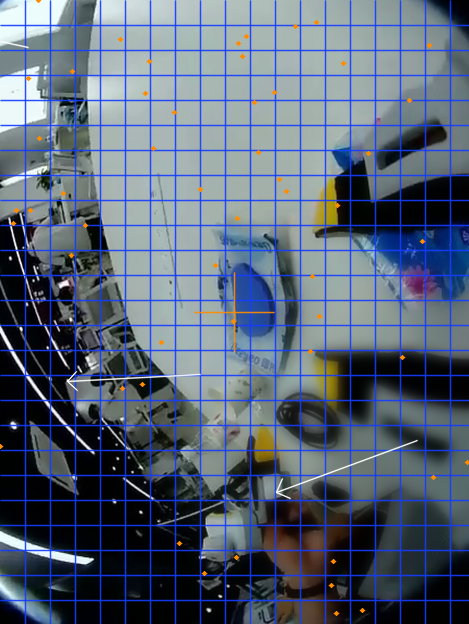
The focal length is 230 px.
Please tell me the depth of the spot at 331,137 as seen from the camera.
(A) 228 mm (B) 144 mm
(B) 144 mm
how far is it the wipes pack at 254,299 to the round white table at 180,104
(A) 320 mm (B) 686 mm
(A) 320 mm
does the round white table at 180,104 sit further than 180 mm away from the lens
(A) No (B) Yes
(B) Yes
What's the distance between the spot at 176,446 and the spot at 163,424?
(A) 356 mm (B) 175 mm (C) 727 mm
(C) 727 mm
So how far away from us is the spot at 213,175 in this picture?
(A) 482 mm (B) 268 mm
(B) 268 mm
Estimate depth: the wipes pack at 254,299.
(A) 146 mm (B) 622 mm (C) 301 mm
(C) 301 mm
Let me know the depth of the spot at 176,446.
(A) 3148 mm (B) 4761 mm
(B) 4761 mm
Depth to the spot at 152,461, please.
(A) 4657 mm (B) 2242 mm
(A) 4657 mm
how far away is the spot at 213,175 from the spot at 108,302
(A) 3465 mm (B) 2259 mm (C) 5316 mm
(B) 2259 mm
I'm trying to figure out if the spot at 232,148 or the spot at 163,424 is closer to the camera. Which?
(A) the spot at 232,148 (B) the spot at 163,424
(A) the spot at 232,148
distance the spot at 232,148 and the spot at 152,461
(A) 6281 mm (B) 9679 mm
(A) 6281 mm
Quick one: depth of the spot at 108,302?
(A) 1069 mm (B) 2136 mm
(B) 2136 mm
